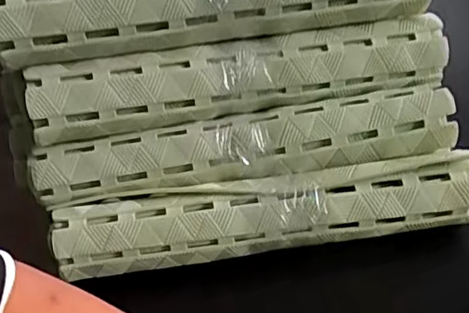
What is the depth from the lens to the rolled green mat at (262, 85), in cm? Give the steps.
Edges: (25, 108), (449, 49)
True span across the line of sight ≈ 40.2 cm
Span in the image = √((449 - 25)² + (108 - 49)²) = 428 px
Focal length ≈ 580 px
Distance from the camera = focal length · true span / span in the image = 580 · 40.2 / 428 = 54.5 cm
